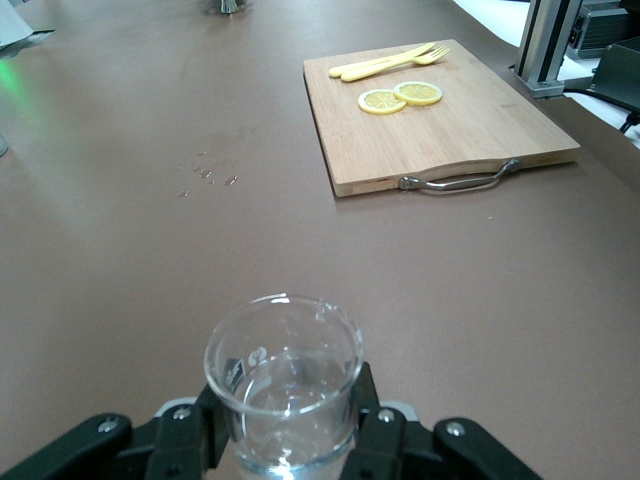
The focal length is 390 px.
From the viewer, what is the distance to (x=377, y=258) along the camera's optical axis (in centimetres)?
30.7

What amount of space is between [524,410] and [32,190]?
0.516 metres

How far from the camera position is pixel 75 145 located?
502 mm

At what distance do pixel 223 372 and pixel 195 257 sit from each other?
0.207 metres

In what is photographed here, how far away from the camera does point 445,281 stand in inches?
11.20

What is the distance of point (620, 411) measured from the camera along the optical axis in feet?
0.688

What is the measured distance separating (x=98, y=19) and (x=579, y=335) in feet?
4.074

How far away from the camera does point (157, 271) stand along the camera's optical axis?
322 mm

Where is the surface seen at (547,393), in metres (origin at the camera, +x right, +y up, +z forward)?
(0.129, -0.087, 0.220)

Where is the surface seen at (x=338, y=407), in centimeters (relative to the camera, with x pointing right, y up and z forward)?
(0.5, -5.3, 12.3)

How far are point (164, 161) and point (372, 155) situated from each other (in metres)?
0.242

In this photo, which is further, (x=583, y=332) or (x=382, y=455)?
(x=583, y=332)

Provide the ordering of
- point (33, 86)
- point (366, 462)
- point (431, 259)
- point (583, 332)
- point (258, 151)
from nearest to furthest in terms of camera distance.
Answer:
point (366, 462), point (583, 332), point (431, 259), point (258, 151), point (33, 86)

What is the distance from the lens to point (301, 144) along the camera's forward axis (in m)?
0.444

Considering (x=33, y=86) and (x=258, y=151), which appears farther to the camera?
(x=33, y=86)

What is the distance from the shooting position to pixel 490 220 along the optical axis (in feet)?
1.069

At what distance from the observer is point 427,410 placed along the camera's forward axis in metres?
0.220
